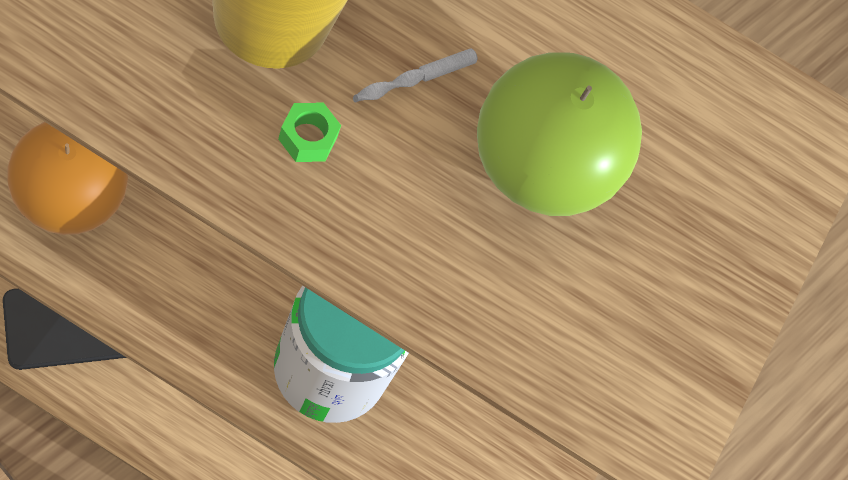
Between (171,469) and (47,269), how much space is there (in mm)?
297

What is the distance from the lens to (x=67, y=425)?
1.168 m

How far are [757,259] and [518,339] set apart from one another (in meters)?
0.140

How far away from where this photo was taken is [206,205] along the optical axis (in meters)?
0.675

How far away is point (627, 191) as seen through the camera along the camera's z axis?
0.728 meters

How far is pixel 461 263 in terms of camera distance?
0.692 meters

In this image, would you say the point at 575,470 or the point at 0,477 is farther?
the point at 0,477

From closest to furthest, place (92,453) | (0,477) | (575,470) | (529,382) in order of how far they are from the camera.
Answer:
(529,382) → (575,470) → (92,453) → (0,477)

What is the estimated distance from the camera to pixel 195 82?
699mm

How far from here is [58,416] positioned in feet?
3.827

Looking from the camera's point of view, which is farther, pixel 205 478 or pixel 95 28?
pixel 205 478

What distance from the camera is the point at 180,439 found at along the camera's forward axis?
1181 millimetres

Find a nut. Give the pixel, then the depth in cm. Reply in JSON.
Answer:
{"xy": [314, 118], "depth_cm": 69.8}

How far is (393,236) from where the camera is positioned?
2.263 ft

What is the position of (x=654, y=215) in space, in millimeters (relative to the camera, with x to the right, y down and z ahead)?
(119, -13, 726)

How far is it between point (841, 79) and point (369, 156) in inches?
36.04

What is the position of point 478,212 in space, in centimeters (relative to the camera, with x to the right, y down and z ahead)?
(2.7, -1.4, 70.5)

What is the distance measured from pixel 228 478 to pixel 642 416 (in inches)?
22.64
